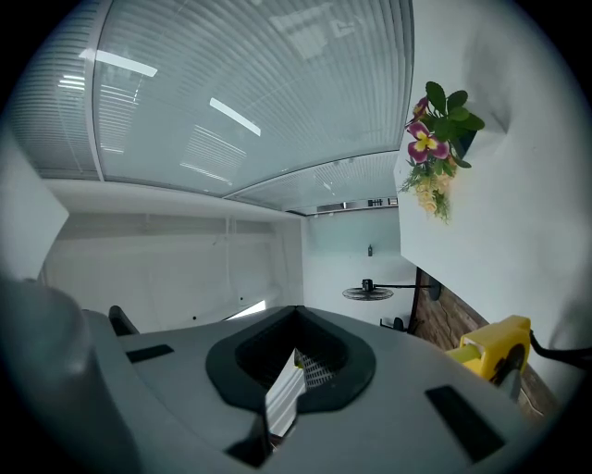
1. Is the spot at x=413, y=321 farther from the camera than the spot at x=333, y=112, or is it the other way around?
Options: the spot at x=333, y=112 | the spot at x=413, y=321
the spot at x=413, y=321
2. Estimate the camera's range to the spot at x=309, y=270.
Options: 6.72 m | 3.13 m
3.13 m
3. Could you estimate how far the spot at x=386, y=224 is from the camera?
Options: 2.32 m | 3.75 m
2.32 m
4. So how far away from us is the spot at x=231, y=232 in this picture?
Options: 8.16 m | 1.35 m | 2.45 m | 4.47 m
2.45 m
